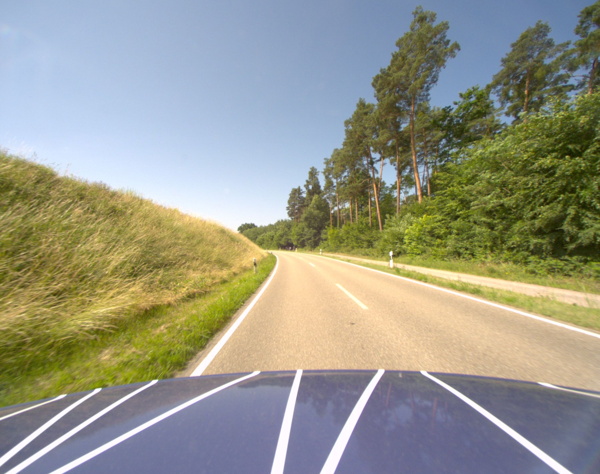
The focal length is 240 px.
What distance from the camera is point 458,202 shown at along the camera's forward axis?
2099 centimetres

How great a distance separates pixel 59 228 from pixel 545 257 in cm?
2065

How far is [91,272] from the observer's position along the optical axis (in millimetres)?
6190

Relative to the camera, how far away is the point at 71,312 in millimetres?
4431

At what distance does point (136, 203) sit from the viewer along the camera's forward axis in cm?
1436

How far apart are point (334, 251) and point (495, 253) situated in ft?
144

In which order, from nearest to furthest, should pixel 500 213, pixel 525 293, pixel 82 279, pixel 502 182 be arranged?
pixel 82 279, pixel 525 293, pixel 502 182, pixel 500 213

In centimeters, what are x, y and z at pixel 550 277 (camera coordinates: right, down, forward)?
(1213, 201, 1161)

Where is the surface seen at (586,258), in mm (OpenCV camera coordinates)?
(13845, 1074, 11635)

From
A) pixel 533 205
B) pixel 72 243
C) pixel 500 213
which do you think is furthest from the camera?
pixel 500 213

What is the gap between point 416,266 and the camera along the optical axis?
72.2 feet

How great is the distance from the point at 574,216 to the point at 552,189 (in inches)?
61.2

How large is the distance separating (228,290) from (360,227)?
1647 inches

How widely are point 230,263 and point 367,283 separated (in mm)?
9375

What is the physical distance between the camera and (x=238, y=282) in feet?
38.2

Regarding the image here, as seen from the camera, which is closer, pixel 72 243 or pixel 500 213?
pixel 72 243

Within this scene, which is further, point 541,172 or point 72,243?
point 541,172

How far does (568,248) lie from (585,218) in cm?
148

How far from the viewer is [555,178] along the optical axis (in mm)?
11238

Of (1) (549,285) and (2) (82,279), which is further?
(1) (549,285)

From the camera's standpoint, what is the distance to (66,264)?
623 cm

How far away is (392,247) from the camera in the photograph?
2949 cm

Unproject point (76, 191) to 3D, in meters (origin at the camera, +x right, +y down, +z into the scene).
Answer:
(-9.63, -1.93, 10.52)
